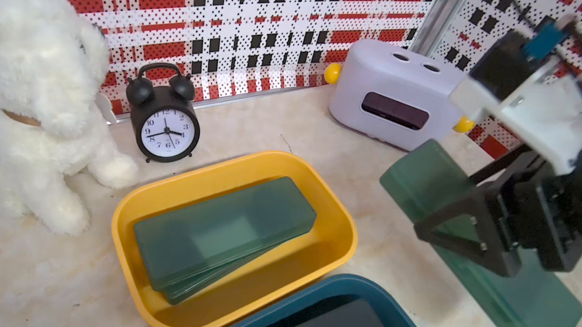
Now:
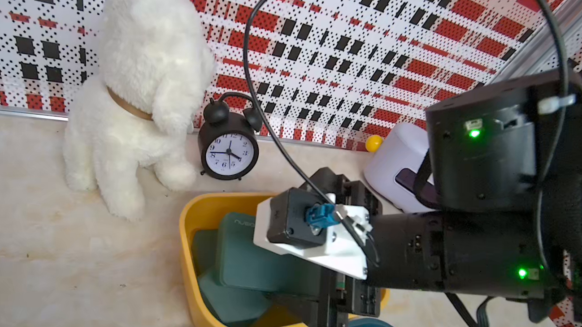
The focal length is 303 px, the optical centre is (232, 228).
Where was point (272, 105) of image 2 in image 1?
[215, 61]
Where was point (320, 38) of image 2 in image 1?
out of view
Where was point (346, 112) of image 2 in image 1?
[300, 46]
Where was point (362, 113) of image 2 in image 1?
[318, 41]
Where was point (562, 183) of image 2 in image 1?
moved
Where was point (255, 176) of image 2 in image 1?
[207, 147]
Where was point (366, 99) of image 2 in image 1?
[317, 24]
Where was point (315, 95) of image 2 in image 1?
[259, 37]
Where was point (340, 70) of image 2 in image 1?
[277, 0]
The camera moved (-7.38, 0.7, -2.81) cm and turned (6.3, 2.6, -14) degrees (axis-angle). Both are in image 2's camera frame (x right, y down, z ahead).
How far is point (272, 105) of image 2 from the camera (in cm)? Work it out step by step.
Same point in image 1: (215, 61)
Lens distortion: small, but non-square pixels can throw off triangulation
Estimated depth ≈ 59.0 cm
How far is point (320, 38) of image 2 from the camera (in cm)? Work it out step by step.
Same point in image 1: out of view, so can't triangulate
Estimated depth ≈ 50.7 cm
